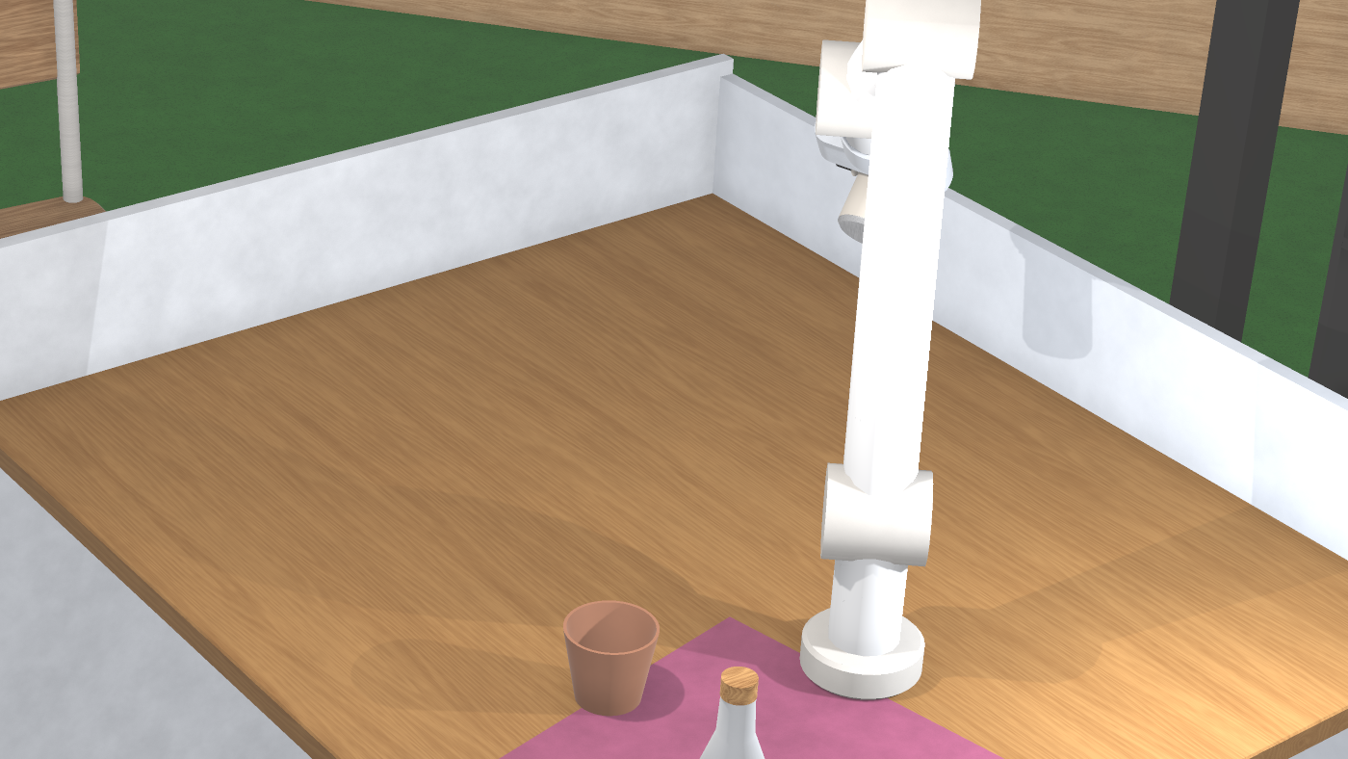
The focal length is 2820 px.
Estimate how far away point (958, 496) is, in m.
2.962
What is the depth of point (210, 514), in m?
2.851
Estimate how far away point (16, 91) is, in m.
5.526
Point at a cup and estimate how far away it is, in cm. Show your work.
Position in the image: (609, 654)
Edges: (611, 601), (611, 715)
Apparent size = 715 − 601 = 114 px
Real size ≈ 10.7 cm
Distance = focal length × real size / apparent size = 2820 × 10.7 / 114 = 264.7 cm
